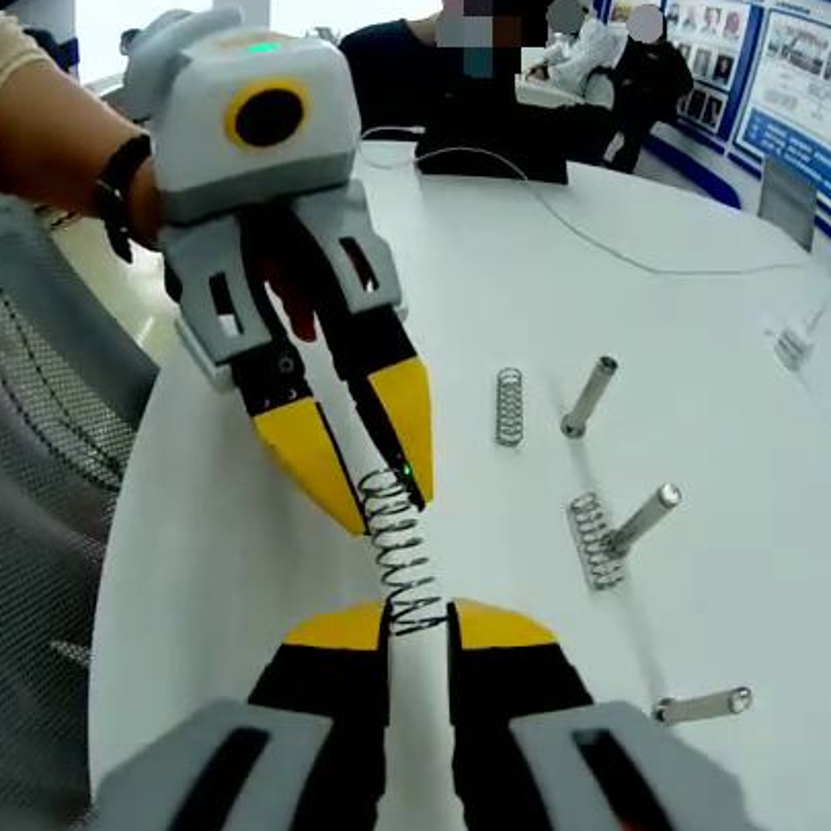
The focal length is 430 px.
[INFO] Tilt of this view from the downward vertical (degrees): 39 degrees
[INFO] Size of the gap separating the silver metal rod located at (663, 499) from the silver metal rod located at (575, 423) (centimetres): 7.0 centimeters
